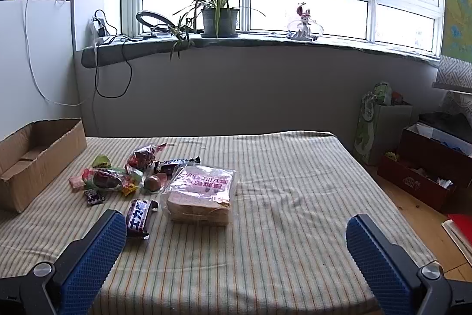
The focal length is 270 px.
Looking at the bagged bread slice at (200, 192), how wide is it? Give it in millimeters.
87mm.
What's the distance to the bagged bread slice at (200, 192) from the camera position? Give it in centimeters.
33.4cm.
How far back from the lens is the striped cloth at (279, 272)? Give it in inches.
10.1in.
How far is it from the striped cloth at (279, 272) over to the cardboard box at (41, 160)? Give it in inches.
15.5in.
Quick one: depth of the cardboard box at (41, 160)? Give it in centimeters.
35.8cm.
